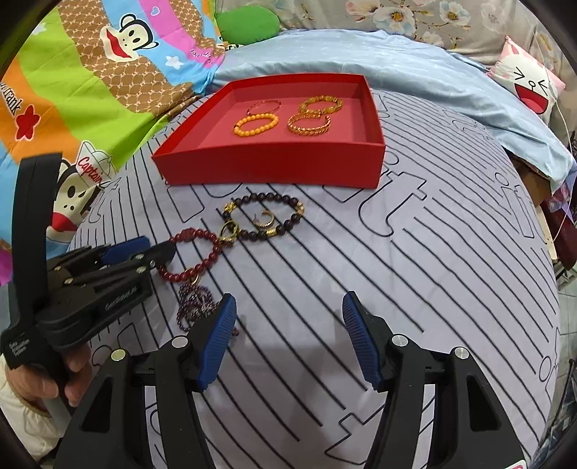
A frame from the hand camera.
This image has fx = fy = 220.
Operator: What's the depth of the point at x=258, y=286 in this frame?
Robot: Depth: 16.5 centimeters.
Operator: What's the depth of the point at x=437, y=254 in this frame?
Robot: Depth: 15.4 centimeters.
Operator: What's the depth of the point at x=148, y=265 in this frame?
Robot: Depth: 14.6 centimeters.
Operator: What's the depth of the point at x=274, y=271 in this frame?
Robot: Depth: 16.9 centimeters.
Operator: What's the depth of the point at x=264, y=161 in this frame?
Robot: Depth: 19.0 centimeters.
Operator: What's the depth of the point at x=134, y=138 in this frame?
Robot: Depth: 35.4 centimeters.
